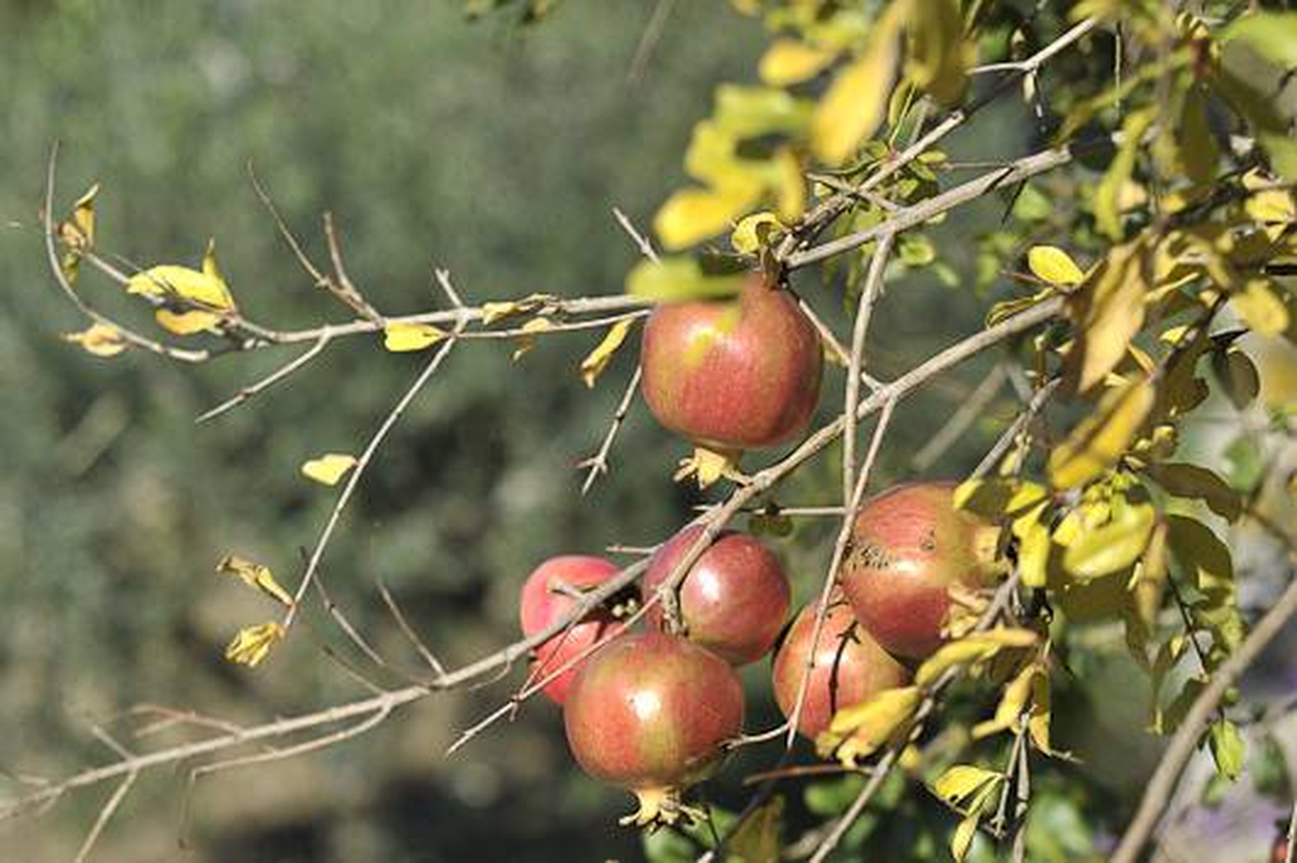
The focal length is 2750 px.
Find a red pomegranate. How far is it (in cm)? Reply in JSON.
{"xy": [654, 717], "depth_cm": 113.7}
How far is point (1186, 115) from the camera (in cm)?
96.4
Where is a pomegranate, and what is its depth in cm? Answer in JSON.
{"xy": [732, 369], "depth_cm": 114.3}
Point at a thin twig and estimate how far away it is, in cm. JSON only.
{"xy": [362, 471], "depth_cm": 129.4}
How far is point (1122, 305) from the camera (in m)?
0.974
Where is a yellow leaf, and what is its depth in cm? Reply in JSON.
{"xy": [1108, 313], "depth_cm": 97.6}
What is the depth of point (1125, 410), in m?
0.945
